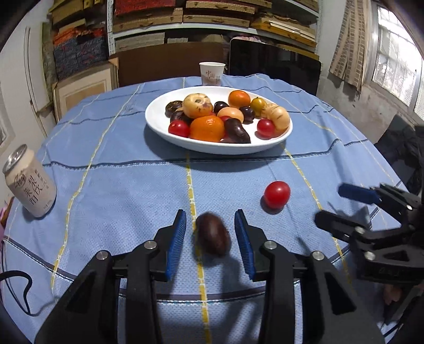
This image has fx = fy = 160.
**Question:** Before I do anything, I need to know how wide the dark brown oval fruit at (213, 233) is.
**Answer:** About 2.5 centimetres.

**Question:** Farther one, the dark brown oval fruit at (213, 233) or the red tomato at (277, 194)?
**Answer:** The red tomato.

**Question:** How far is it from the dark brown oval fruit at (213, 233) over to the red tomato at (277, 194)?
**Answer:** About 8.1 centimetres.

